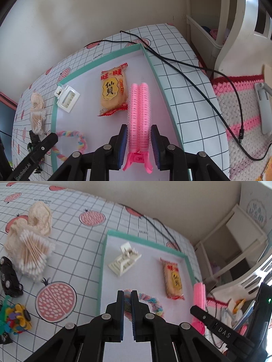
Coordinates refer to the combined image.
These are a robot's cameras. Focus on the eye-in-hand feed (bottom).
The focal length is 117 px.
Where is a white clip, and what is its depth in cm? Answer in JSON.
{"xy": [124, 258], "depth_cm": 19.1}
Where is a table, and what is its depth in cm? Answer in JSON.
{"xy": [80, 251], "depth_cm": 20.9}
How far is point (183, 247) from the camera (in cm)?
37.3
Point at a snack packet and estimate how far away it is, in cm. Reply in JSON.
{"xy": [174, 281], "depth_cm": 22.3}
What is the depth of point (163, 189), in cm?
34.6
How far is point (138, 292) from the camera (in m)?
0.209
